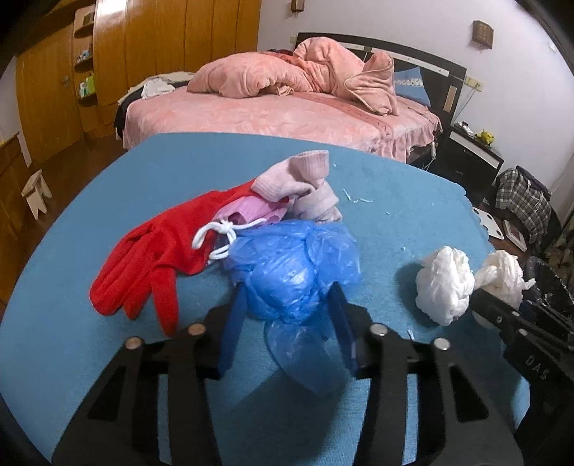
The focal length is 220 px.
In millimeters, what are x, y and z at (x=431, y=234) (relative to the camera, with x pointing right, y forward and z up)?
(154, 201, 1)

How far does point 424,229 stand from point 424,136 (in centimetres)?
126.3

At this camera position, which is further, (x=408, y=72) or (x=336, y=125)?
(x=408, y=72)

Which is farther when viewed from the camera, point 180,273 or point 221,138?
point 221,138

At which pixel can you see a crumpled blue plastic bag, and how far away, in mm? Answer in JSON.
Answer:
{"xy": [290, 272], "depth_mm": 115}

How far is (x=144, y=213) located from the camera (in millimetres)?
186

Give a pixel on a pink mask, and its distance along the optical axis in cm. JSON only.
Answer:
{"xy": [247, 215], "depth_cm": 13.7}

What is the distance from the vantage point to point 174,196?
0.680ft

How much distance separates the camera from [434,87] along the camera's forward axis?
1.255 metres

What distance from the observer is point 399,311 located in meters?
0.139

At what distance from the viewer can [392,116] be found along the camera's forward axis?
0.863 metres

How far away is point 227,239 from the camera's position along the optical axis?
0.442 feet

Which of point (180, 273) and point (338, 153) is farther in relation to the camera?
point (338, 153)

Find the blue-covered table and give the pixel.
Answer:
(89,358)

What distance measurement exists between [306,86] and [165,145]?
89.1 cm

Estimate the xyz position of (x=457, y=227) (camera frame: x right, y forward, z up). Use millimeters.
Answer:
(215, 219, 10)

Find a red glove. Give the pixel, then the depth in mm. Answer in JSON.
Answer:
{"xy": [150, 258], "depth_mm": 125}

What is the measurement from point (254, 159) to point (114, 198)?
187 millimetres

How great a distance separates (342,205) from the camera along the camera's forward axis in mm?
217

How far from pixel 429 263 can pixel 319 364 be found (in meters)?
0.101

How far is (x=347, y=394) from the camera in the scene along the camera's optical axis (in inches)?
3.90
